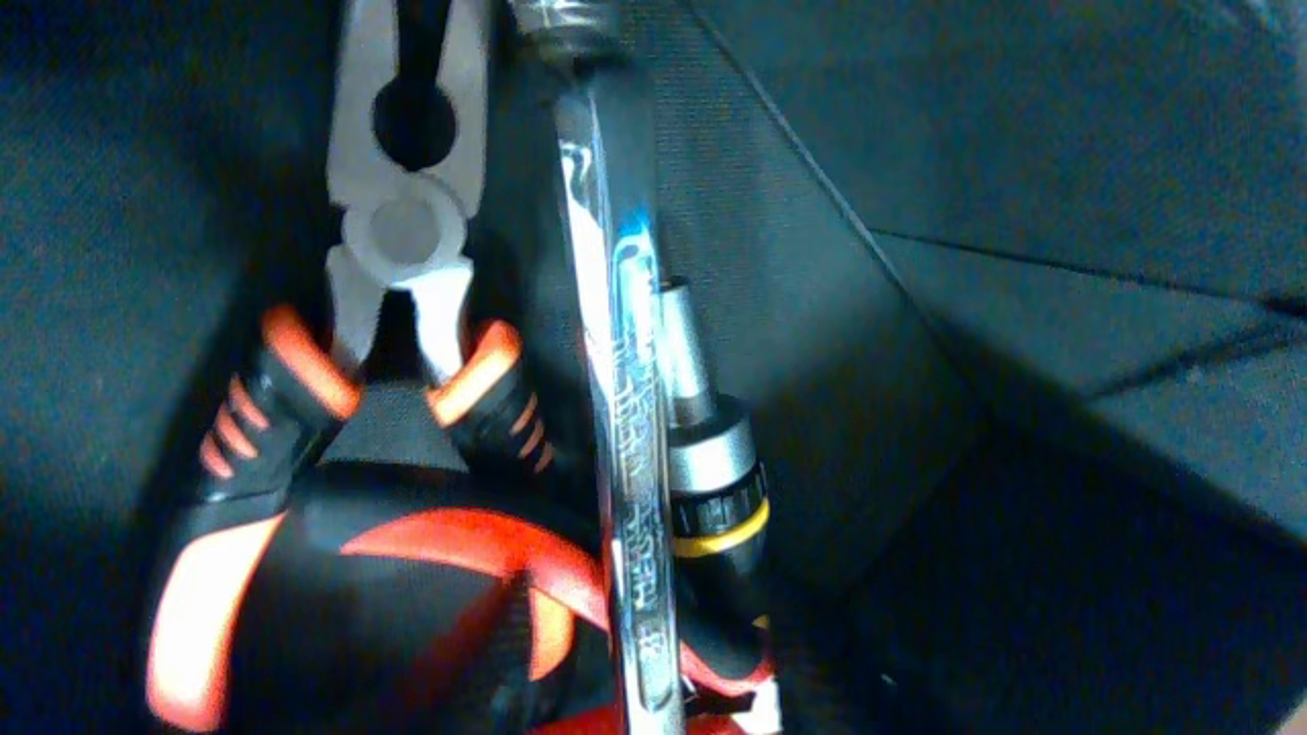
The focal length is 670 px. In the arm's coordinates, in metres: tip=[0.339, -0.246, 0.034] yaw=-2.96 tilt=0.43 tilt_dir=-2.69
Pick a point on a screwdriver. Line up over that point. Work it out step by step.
Screwdriver: pixel (703, 442)
Where the gripper would land: (642, 594)
Error right in the picture ≈ 0.019 m
Error up in the picture ≈ 0.013 m
Picture right, in the arm's axes = (cos(yaw), sin(yaw)) = (cos(-2.96), sin(-2.96)) = (-0.984, -0.181)
Picture up, in the arm's axes = (-sin(yaw), cos(yaw)) = (0.181, -0.984)
Move = error right × picture right + error up × picture up = 0.019 × (-0.984, -0.181) + 0.013 × (0.181, -0.984) = (-0.016, -0.016) m
Target = tip + move = (0.339, -0.246) + (-0.016, -0.016) = (0.323, -0.262) m
Distance to move = √((-0.016)² + (-0.016)²) = 0.023 m
Lined up before moving (within 0.02 m)? 0.023 ≥ 0.02, so no
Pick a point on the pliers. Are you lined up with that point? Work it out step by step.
Pliers: pixel (409, 225)
Where the gripper would land: (642, 594)
Error right in the picture ≈ -0.025 m
Error up in the picture ≈ 0.051 m
Picture right, in the arm's axes = (cos(yaw), sin(yaw)) = (cos(-2.96), sin(-2.96)) = (-0.984, -0.181)
Picture up, in the arm's axes = (-sin(yaw), cos(yaw)) = (0.181, -0.984)
Move = error right × picture right + error up × picture up = -0.025 × (-0.984, -0.181) + 0.051 × (0.181, -0.984) = (0.034, -0.046) m
Target = tip + move = (0.339, -0.246) + (0.034, -0.046) = (0.373, -0.292) m
Distance to move = √(0.034² + (-0.046)²) = 0.057 m
Lined up (within 0.02 m)? 0.057 ≥ 0.02, so no
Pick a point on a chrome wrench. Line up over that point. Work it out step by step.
Chrome wrench: pixel (621, 409)
Where the gripper would land: (642, 594)
Error right in the picture ≈ -0.002 m
Error up in the picture ≈ 0.029 m
Picture right, in the arm's axes = (cos(yaw), sin(yaw)) = (cos(-2.96), sin(-2.96)) = (-0.984, -0.181)
Picture up, in the arm's axes = (-sin(yaw), cos(yaw)) = (0.181, -0.984)
Move = error right × picture right + error up × picture up = -0.002 × (-0.984, -0.181) + 0.029 × (0.181, -0.984) = (0.007, -0.028) m
Target = tip + move = (0.339, -0.246) + (0.007, -0.028) = (0.346, -0.274) m
Distance to move = √(0.007² + (-0.028)²) = 0.029 m
Lined up before moving (within 0.02 m)? 0.029 ≥ 0.02, so no
